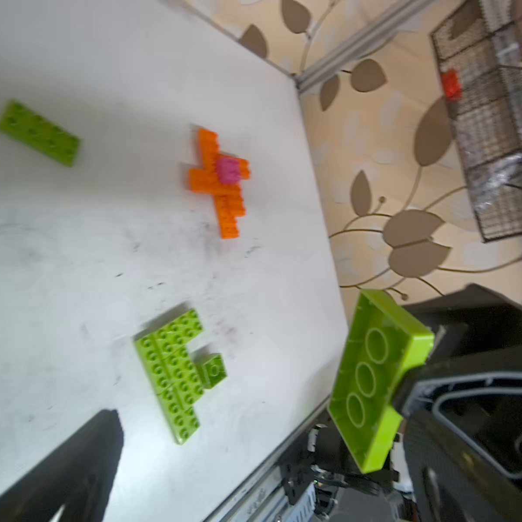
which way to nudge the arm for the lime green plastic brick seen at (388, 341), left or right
right
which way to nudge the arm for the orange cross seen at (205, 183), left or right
left
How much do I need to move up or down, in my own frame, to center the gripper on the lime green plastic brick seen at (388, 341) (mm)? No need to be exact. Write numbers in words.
up by ten millimetres
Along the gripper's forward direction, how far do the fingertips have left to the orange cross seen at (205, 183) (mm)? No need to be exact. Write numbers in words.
three hundred sixty-six millimetres
